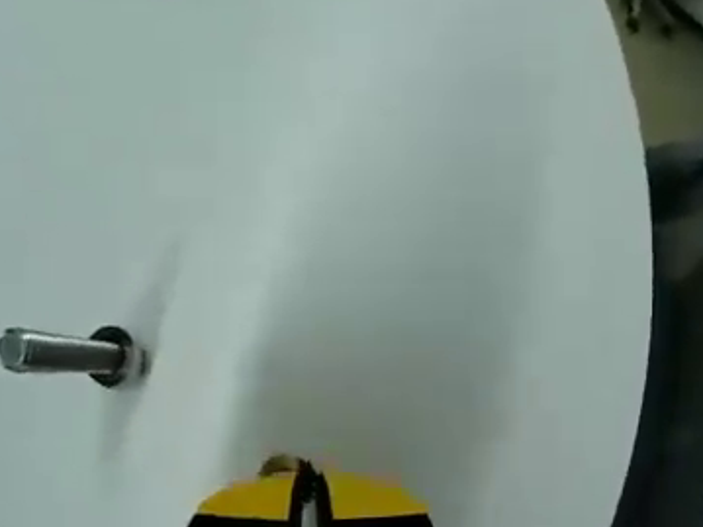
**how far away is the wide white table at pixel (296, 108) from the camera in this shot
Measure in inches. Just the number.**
5.9

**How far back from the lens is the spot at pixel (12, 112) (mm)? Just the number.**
139

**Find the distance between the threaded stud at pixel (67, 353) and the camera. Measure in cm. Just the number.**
8.1

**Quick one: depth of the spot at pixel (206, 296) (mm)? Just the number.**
130

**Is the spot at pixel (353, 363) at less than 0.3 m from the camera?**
yep

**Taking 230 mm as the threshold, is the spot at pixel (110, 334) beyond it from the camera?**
nope

